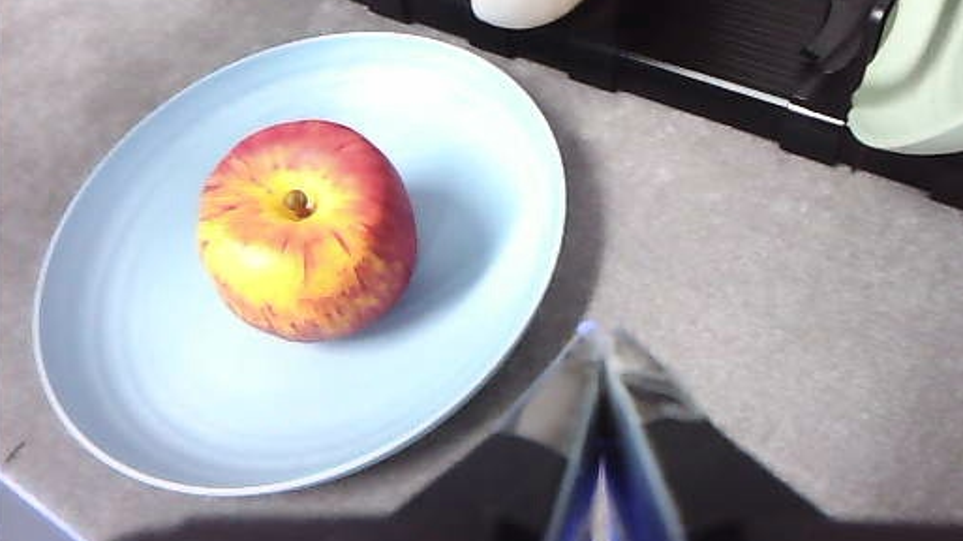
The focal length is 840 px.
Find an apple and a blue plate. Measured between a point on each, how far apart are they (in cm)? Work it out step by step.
Apple: at (305, 230), depth ≈ 26.8 cm
Blue plate: at (137, 342), depth ≈ 32.0 cm
Gap in the image plane ≈ 9.2 cm
Depth gap = 32.0 − 26.8 = 5.2 cm
Total distance = √(gap in the image plane² + depth gap²) = √(9.2² + 5.2²) = 10.6 cm
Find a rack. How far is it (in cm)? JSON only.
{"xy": [740, 6], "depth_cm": 39.0}
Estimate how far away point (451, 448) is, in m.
0.291
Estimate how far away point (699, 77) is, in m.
0.345
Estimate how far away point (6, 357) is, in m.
0.330
